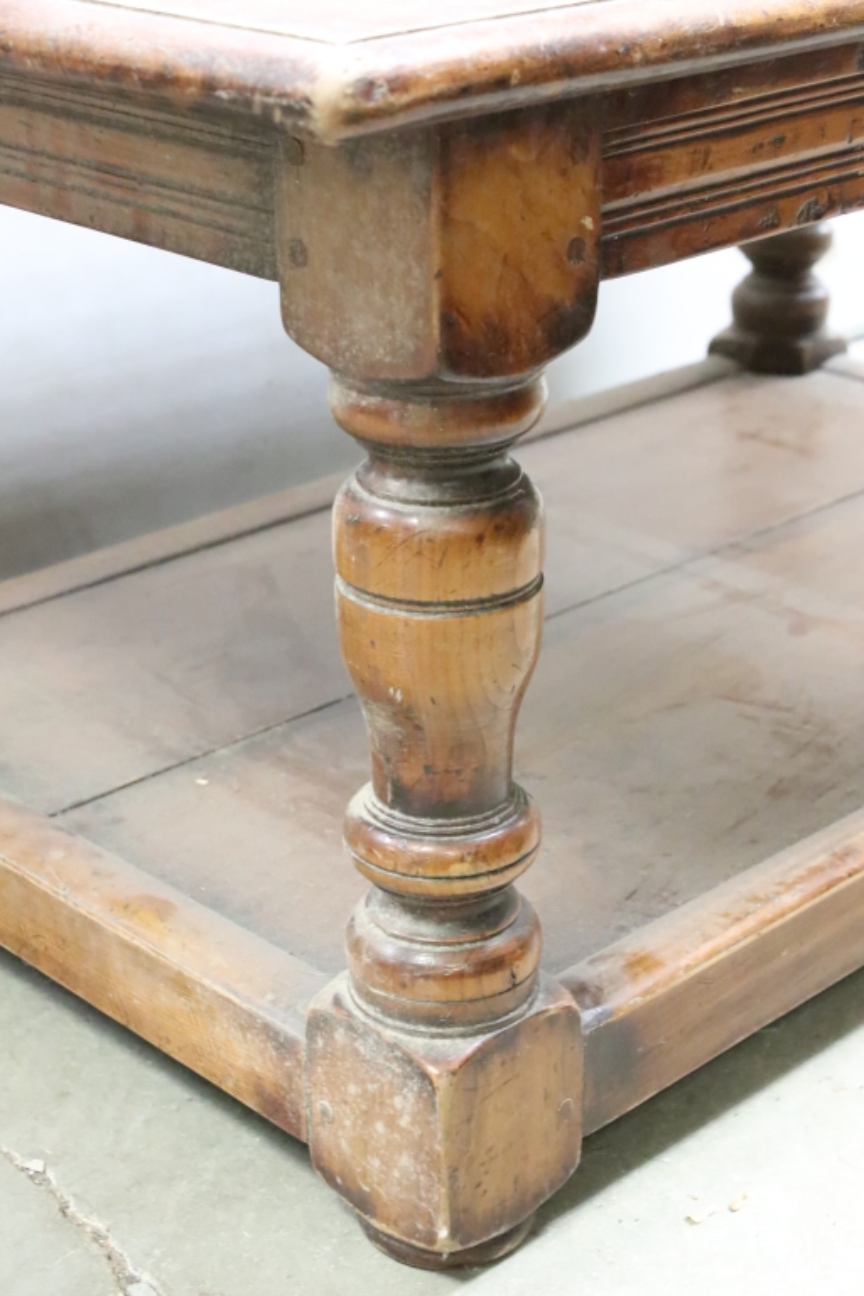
true width of the turned table leg seen at (439, 657) (centimeters) = 6.5
length estimate for the turned table leg seen at (439, 657) (centimeters) = 40.0
the turned table leg seen at (439, 657) z distance from camera (centimeters) = 99.2
